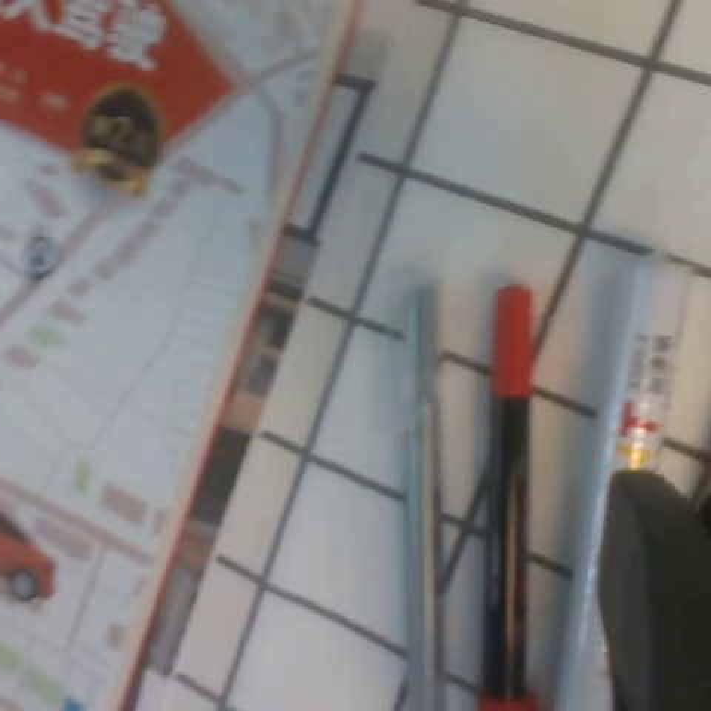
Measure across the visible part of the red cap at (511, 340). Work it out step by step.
Real size ≈ 2.6 cm
Edge pixels: (511, 286), (511, 396)
Size in the image = 396 − 286 = 110 px
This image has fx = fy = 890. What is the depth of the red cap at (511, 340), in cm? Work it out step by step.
Depth = focal length × real size / size in the image = 890 × 2.6 / 110 = 21.0 cm
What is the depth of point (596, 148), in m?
0.21
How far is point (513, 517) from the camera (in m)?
0.22
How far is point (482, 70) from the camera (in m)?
0.22
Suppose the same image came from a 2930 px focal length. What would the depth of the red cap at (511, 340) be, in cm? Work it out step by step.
Depth = focal length × real size / size in the image = 2930 × 2.6 / 110 = 69.3 cm
